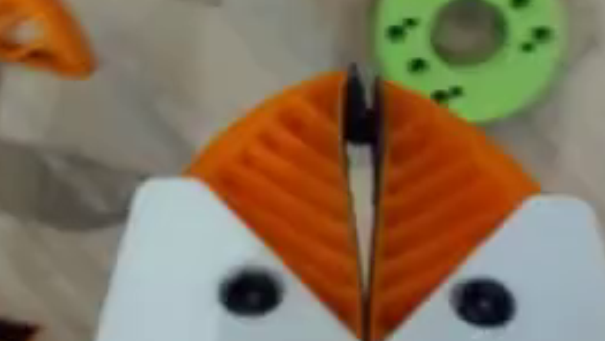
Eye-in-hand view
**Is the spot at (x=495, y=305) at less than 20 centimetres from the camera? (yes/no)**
yes

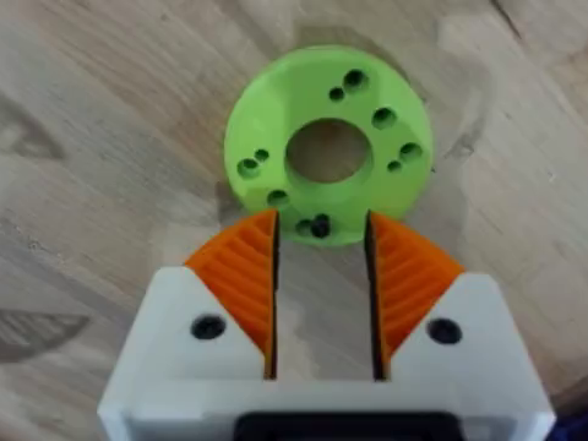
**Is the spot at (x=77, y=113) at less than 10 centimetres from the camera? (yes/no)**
no

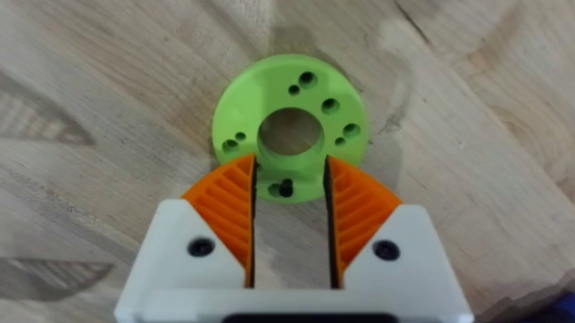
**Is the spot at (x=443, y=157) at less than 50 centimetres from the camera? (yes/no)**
yes

